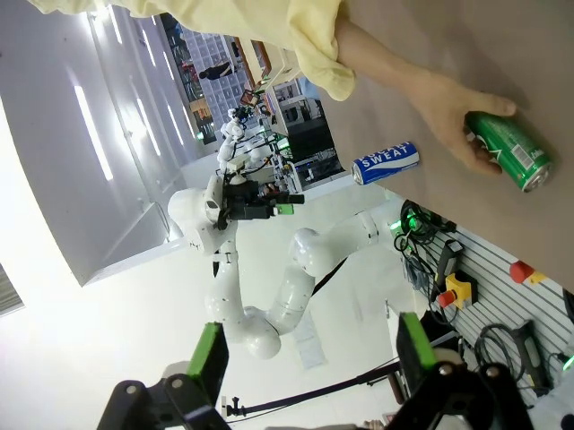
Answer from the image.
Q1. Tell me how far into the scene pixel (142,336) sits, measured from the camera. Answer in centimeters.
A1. 209.0 cm

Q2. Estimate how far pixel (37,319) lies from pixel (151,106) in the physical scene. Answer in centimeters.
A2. 388.9 cm

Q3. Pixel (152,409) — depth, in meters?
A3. 0.102 m

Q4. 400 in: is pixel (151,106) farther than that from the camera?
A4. no

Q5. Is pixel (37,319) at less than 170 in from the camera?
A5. yes

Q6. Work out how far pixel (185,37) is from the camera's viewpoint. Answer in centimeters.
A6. 597.1 cm

